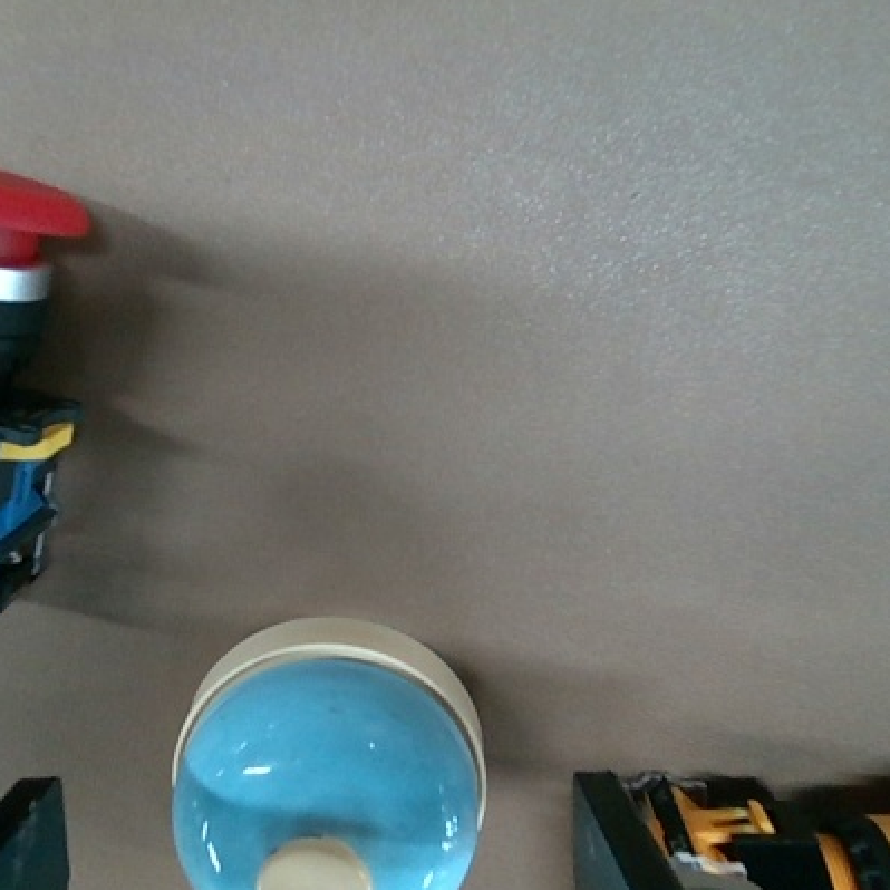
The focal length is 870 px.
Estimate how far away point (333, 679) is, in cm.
15.8
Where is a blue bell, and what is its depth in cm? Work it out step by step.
Location: (329, 781)
Endpoints: (172, 790), (487, 790)
Apparent size = 487 - 172 = 315 px
Physical size ≈ 5.9 cm
Depth = focal length * physical size / apparent size = 870 * 5.9 / 315 = 16.3 cm
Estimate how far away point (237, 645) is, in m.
0.178
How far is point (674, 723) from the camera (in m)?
0.179
